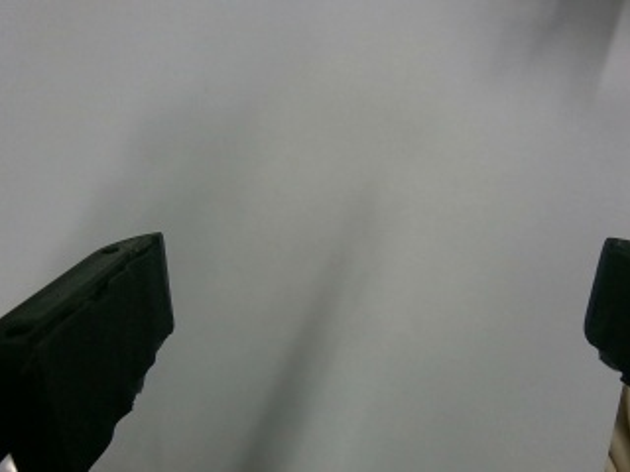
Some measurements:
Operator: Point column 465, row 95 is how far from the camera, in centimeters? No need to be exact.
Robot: Roughly 24 cm
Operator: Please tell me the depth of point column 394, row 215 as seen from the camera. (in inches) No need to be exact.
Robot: Roughly 9 in
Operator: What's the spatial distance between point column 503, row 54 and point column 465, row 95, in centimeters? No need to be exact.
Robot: Roughly 4 cm
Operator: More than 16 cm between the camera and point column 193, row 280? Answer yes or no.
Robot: Yes
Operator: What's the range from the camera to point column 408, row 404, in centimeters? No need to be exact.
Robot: Roughly 20 cm
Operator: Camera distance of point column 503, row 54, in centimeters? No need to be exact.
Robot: Roughly 25 cm
